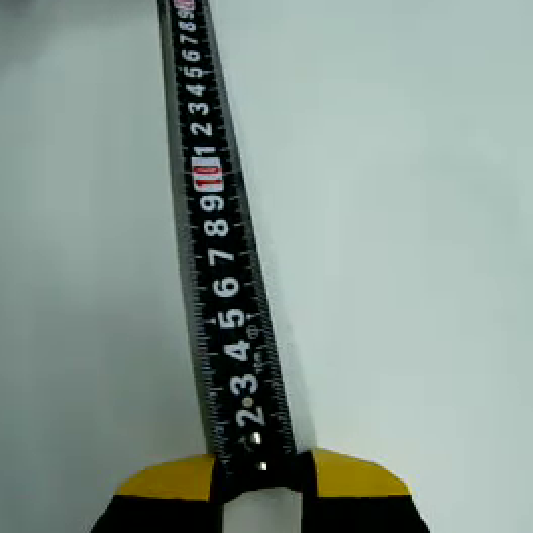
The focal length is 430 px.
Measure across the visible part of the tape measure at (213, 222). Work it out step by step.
Real size ≈ 2.3 cm
Edges: (179, 230), (248, 216)
Apparent size = √((248 - 179)² + (230 - 216)²) = 70 px
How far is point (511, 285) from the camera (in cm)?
13.9
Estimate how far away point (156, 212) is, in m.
0.152
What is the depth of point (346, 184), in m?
0.154
